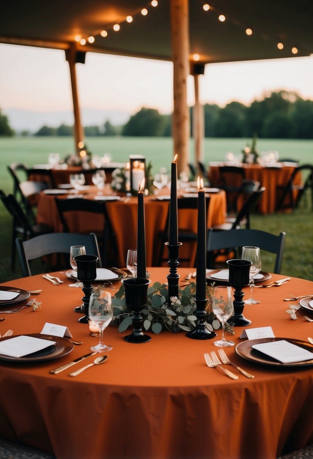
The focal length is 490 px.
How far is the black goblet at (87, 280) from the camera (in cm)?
171.8
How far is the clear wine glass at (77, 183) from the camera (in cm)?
571.1
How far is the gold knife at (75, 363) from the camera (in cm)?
137.4
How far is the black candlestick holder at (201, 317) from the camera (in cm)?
160.4
